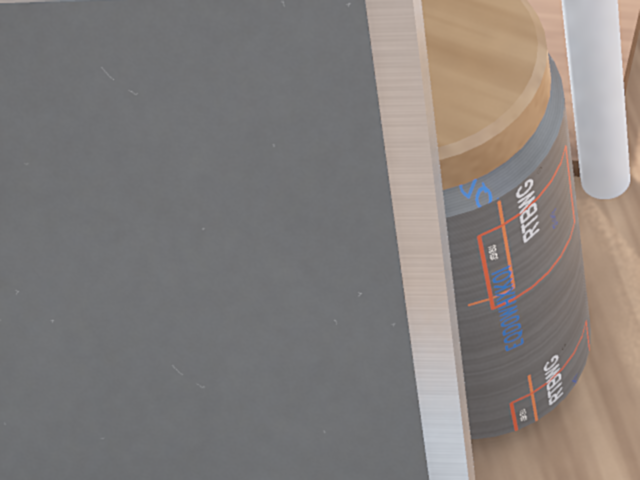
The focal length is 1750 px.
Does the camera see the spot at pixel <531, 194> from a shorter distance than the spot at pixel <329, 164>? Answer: no
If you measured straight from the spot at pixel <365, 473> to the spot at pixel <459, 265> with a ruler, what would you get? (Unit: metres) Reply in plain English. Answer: The real-world distance between the spot at pixel <365, 473> and the spot at pixel <459, 265> is approximately 0.057 metres.
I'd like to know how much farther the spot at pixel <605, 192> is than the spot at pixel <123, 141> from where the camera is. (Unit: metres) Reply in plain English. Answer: The additional distance from the camera to the spot at pixel <605, 192>, beyond the spot at pixel <123, 141>, is 0.178 metres.
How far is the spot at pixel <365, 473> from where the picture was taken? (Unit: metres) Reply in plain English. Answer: The spot at pixel <365, 473> lies at roughly 0.401 metres from the camera.
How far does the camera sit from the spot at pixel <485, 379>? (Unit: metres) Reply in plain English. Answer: In camera coordinates, the spot at pixel <485, 379> has a depth of 0.466 metres.
